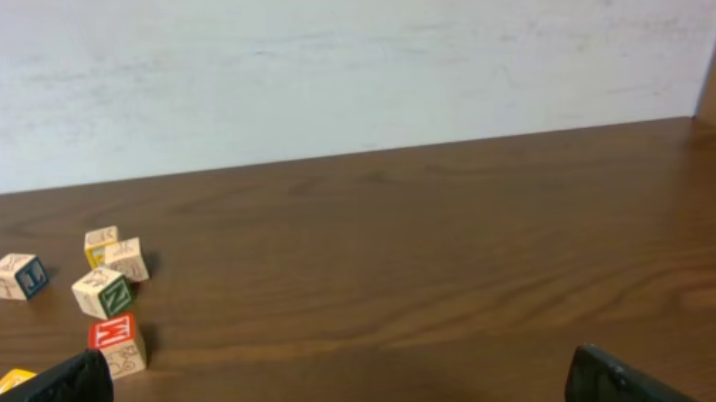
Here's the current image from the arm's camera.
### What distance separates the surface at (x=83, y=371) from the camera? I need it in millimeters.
82 mm, roughly.

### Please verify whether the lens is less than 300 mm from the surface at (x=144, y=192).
nope

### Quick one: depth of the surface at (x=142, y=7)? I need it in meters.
Approximately 0.491 m.

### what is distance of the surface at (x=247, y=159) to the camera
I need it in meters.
The surface at (x=247, y=159) sits about 0.590 m away.

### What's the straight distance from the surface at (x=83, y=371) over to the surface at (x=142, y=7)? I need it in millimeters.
Roughly 509 mm in a straight line.

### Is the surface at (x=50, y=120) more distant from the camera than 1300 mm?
nope

